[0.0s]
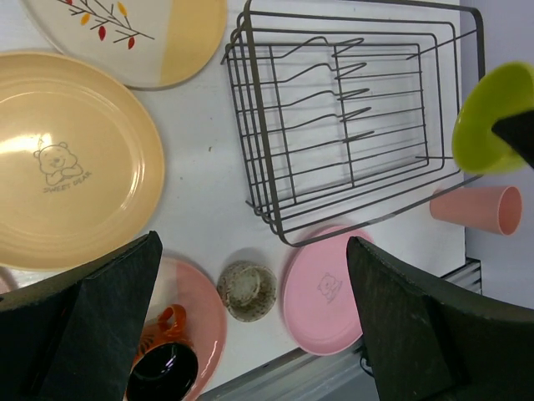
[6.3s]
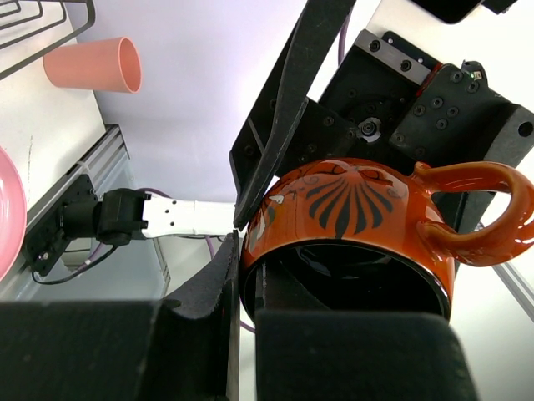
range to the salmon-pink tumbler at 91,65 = 0.504 metres.
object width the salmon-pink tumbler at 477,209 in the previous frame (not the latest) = 0.073 metres.
